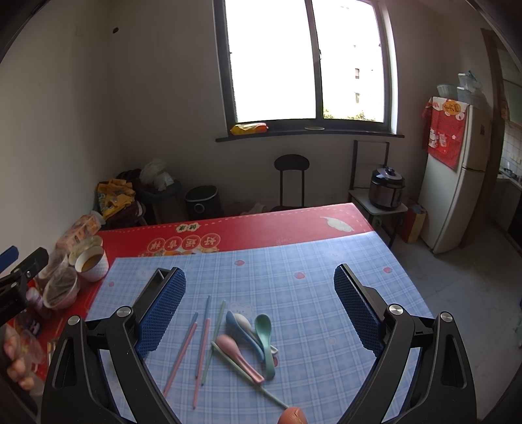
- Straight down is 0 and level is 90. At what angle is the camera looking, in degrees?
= 59
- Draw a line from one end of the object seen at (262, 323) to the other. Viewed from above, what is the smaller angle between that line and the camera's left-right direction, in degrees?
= 81
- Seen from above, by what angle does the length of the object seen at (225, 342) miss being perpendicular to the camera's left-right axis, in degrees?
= 41
